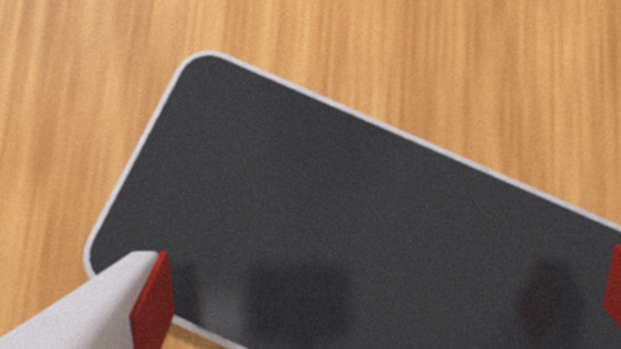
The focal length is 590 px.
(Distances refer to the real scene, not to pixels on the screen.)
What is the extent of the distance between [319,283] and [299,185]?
2.5 cm

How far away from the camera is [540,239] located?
5.92 inches

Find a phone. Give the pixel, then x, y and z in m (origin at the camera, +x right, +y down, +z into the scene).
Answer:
(368,254), at (0.015, 0.020, 0.149)

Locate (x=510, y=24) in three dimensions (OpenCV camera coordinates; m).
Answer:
(0.058, -0.044, 0.172)

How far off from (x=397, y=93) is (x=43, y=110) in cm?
9.9

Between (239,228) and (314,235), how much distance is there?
0.019m

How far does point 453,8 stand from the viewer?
172 millimetres

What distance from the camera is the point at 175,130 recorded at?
0.507ft

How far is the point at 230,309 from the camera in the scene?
14.5 centimetres

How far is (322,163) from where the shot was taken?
15.3cm

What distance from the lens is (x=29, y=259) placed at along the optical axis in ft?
0.508

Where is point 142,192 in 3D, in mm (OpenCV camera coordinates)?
(-43, 5, 151)

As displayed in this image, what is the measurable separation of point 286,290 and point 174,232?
0.032 meters

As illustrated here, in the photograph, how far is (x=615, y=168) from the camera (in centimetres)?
16.3

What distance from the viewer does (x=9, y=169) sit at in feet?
0.524
